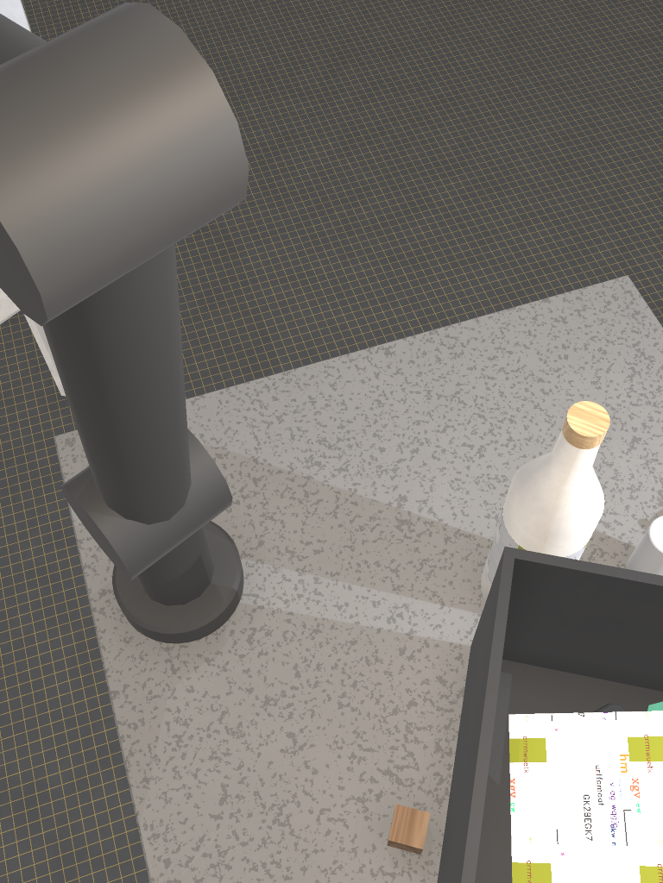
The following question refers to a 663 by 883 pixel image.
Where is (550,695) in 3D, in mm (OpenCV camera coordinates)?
(200, 232, 852)

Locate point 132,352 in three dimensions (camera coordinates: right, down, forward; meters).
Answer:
(-0.100, -0.045, 0.469)

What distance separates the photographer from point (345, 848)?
789 mm

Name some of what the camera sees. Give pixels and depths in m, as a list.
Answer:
- bottle (554,495): 0.711 m

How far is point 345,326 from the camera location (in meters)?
2.182

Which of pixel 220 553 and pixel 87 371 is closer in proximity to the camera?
pixel 87 371

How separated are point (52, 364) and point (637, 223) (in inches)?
57.42

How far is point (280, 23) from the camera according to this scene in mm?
2784

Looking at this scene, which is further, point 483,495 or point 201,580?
point 483,495

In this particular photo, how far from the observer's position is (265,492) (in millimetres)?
969

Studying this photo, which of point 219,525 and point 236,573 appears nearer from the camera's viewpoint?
point 236,573

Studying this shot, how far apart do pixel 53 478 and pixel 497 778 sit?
1.394m

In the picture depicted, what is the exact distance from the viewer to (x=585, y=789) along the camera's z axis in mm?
649

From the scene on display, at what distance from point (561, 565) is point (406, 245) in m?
1.728

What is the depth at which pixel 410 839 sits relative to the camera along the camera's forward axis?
2.510 feet

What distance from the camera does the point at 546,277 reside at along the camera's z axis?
2.253 m

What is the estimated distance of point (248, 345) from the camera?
2.156m

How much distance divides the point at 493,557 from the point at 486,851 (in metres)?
0.247
